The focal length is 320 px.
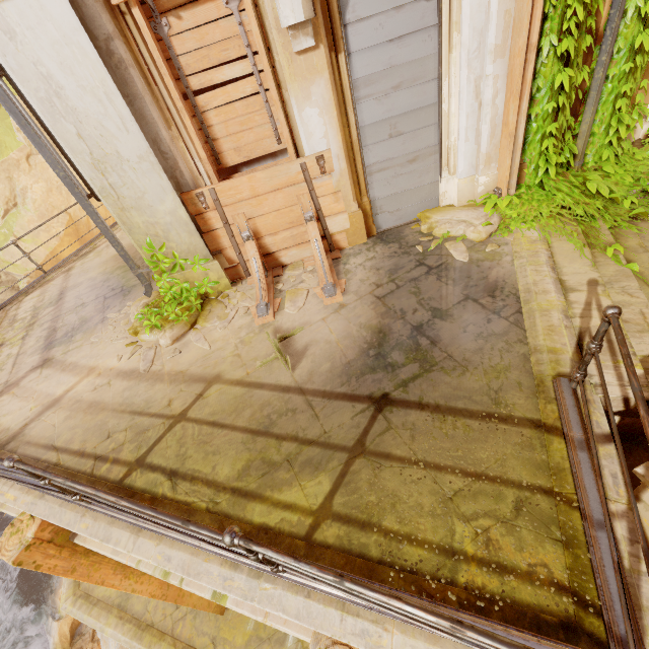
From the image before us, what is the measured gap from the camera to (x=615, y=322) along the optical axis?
85.0 inches

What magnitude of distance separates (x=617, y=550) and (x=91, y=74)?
6278mm

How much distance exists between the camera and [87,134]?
3.93 meters

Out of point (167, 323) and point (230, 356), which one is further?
point (167, 323)

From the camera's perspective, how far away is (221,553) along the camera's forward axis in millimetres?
2596

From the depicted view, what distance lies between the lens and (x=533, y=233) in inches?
180

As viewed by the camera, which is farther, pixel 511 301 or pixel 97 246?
pixel 97 246

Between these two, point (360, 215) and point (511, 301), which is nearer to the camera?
point (511, 301)

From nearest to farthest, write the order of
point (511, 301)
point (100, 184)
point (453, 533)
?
point (453, 533) < point (511, 301) < point (100, 184)

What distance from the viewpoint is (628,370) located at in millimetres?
1920

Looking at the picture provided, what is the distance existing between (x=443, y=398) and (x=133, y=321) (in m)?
5.18

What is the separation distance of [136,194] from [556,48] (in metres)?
5.71

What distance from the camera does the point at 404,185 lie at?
530 centimetres

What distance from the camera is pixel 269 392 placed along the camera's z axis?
12.4 feet

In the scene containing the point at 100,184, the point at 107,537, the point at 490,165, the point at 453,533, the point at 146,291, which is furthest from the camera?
the point at 146,291

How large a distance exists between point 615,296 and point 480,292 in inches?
56.4

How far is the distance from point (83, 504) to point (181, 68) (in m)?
5.01

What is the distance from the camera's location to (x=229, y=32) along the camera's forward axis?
3832mm

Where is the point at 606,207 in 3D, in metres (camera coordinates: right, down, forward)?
(4.40, -1.82, 5.05)

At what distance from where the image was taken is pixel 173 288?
535 centimetres

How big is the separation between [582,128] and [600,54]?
95cm

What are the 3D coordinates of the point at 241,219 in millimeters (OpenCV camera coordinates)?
(-1273, -1617, 5000)

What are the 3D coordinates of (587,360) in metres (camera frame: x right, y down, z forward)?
(2.09, 0.29, 2.57)
